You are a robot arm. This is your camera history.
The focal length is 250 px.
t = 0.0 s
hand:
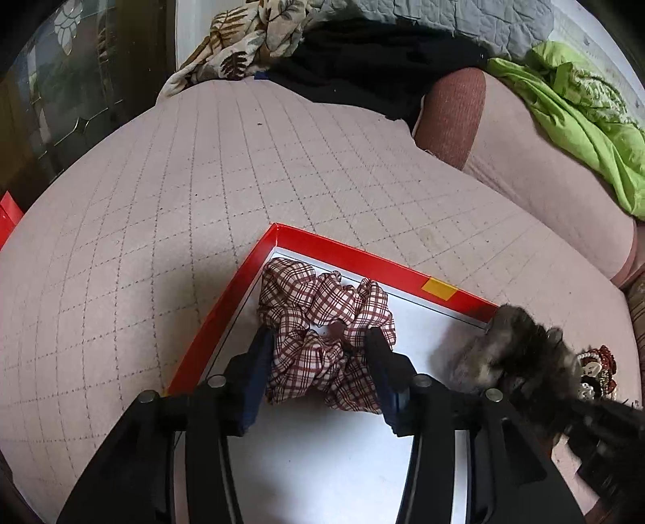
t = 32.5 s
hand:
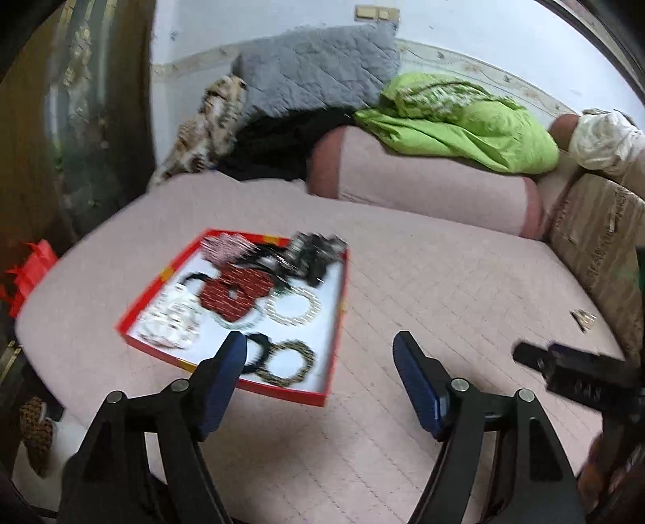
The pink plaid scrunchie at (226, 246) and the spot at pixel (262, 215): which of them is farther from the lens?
The spot at pixel (262, 215)

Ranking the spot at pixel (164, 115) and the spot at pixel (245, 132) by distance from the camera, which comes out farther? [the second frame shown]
The spot at pixel (164, 115)

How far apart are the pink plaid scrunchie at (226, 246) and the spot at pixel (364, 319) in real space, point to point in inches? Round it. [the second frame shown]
9 inches

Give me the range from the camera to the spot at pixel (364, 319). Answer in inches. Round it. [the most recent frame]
13 inches

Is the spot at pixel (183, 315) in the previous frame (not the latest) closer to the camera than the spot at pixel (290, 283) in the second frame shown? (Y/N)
Y

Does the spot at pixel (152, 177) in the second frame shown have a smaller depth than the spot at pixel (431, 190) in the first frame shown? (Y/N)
N

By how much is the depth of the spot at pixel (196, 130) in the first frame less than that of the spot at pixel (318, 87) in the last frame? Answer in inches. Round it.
14 inches

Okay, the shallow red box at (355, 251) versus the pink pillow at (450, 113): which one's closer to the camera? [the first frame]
The shallow red box

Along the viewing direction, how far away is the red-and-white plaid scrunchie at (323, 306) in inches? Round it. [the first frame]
5 inches

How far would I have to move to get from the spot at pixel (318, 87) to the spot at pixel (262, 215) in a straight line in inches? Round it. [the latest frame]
20 inches

